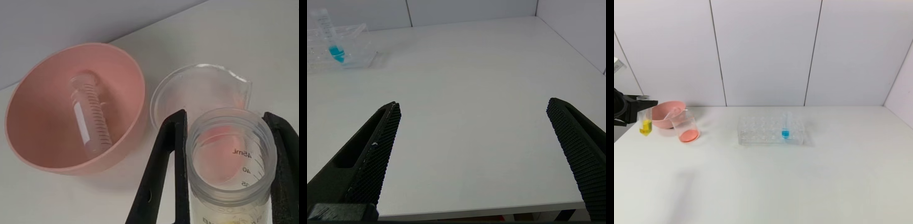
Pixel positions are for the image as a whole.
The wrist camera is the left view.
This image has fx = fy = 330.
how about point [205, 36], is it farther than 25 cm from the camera yes
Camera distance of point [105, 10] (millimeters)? I'd estimate 446 mm.
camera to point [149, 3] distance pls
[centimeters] Roughly 46 cm from the viewpoint.
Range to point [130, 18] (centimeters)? Maybe 47 cm.
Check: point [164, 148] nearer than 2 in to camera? no
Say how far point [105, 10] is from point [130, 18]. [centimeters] Close to 4 cm.
